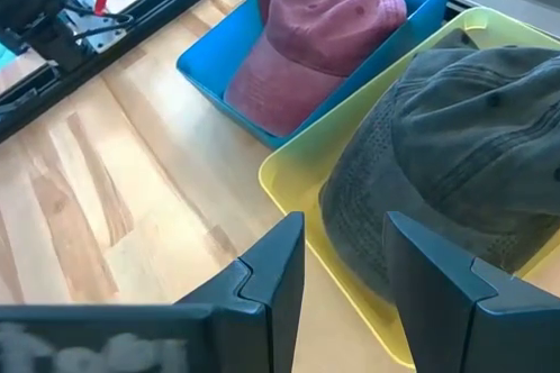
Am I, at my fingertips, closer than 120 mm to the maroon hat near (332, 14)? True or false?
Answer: false
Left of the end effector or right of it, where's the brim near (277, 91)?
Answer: The brim near (277, 91)? left.
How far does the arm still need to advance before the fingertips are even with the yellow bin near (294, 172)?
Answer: About 19.6 cm, forward only.
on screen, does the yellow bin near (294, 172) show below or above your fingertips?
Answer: The yellow bin near (294, 172) appears above the fingertips in the picture.
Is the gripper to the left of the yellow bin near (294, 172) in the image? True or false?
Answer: false
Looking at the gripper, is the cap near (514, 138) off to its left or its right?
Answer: My answer: right.
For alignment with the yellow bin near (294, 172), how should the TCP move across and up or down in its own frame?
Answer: You'd move 3.1 cm to the left and 5.4 cm down.
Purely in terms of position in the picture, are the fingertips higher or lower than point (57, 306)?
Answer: The fingertips are higher in the picture.
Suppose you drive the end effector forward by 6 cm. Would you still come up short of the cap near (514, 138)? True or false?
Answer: true
